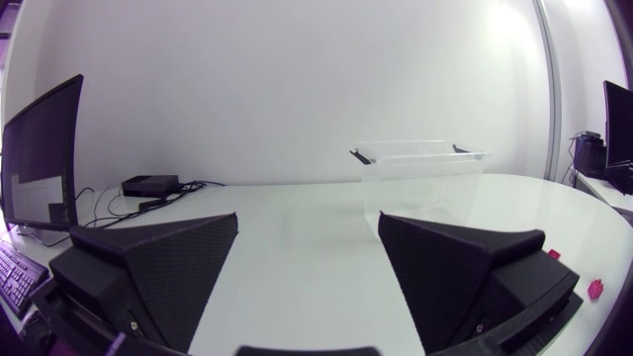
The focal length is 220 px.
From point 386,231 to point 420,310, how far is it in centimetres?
4.1

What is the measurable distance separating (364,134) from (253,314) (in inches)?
26.38

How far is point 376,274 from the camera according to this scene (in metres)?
0.318

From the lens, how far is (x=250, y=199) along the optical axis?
2.202 ft

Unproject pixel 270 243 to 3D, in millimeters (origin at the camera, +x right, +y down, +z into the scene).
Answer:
(-74, 167, 429)

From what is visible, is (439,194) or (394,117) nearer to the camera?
(439,194)

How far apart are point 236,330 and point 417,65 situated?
35.88 inches

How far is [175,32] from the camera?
0.682 metres

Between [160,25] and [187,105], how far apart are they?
407mm

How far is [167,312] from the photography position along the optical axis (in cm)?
4.7

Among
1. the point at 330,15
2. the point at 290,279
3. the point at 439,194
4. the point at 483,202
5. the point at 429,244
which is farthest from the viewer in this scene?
the point at 330,15

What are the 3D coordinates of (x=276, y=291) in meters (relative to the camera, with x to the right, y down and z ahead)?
(-0.046, 0.195, 0.295)

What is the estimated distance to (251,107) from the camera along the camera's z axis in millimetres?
758

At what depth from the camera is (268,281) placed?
1.041 feet

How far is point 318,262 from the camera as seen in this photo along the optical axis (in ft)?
1.194

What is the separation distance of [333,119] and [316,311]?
62.4cm

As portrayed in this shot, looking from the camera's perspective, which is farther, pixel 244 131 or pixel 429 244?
pixel 244 131

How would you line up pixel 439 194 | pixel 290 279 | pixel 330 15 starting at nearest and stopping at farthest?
pixel 290 279 → pixel 439 194 → pixel 330 15

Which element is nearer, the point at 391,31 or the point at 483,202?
the point at 483,202

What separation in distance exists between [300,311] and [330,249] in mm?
160

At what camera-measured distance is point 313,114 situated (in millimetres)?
762

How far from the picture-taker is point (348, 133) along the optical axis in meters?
0.776

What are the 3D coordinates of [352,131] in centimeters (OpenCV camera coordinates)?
(16.0, -10.7, 77.4)
